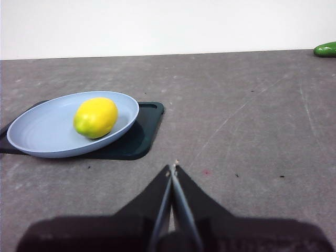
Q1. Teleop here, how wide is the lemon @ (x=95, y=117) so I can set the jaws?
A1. Around 5.6cm across.

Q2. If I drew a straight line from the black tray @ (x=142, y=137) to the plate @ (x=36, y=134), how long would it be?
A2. I'd say 17.3cm.

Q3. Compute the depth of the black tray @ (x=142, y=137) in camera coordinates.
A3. 36.8cm, roughly.

